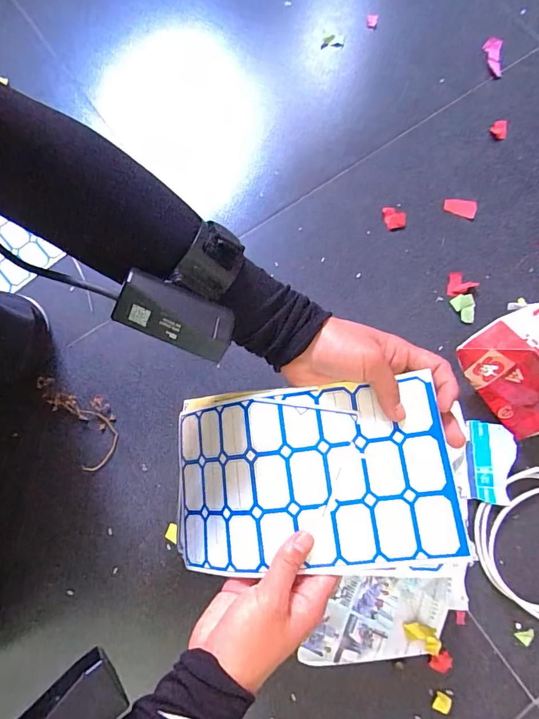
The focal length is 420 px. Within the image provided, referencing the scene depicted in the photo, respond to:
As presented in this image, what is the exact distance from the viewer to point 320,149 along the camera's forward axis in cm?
58.2

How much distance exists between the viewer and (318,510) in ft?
1.01

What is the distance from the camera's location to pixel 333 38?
0.61 metres

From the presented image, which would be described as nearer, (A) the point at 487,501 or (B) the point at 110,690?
(B) the point at 110,690

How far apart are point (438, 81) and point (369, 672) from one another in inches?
29.03

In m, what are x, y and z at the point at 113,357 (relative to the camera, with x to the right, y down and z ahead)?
(-0.187, -0.002, 0.508)

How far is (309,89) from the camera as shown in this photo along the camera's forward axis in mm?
614

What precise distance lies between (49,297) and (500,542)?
596mm

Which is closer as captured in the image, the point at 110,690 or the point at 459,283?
the point at 110,690

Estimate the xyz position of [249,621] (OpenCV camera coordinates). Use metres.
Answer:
(-0.012, 0.164, 0.266)

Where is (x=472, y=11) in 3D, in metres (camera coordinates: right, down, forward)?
(0.302, -0.518, 0.632)

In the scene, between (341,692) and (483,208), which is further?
(483,208)

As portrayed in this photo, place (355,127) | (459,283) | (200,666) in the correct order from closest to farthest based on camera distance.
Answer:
(200,666), (459,283), (355,127)

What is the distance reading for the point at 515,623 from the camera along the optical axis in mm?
439

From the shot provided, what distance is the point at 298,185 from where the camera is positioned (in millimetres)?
565

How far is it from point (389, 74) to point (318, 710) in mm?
791

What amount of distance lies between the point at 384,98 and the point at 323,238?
0.24m

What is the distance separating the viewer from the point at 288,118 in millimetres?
607

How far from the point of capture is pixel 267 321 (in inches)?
11.72

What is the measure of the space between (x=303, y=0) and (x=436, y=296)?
0.53 metres

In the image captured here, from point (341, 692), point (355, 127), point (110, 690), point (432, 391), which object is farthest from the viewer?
point (355, 127)

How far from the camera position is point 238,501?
32.5cm

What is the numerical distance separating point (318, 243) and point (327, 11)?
0.41 m
